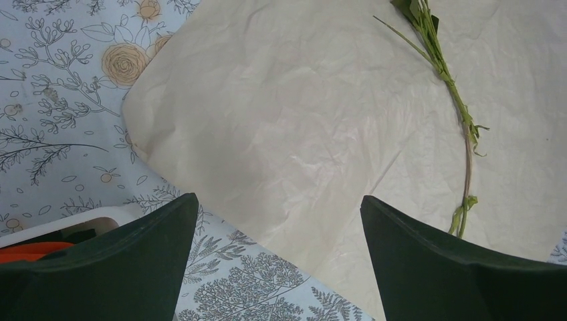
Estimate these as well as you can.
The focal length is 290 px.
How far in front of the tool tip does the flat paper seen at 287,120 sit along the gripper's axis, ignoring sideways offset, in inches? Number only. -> 5.5
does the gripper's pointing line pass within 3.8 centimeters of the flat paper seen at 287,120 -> no
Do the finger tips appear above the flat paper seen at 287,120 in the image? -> no
